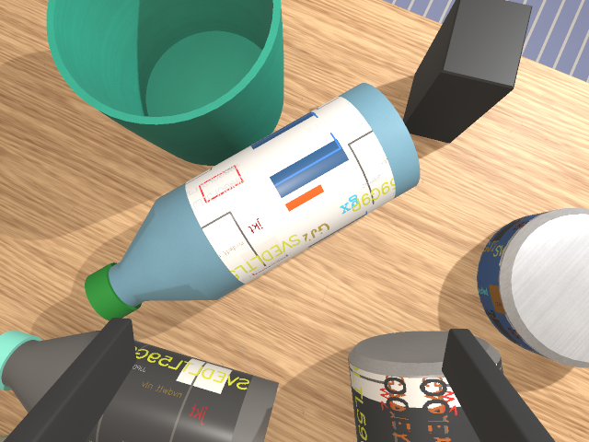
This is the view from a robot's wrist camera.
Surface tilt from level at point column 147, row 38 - 86°
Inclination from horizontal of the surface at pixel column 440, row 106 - 90°
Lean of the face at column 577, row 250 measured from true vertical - 90°
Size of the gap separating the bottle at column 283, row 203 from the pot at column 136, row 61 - 0.7 cm
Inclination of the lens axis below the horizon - 83°
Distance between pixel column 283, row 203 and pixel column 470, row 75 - 10.2 cm
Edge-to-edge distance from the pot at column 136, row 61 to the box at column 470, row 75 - 7.5 cm
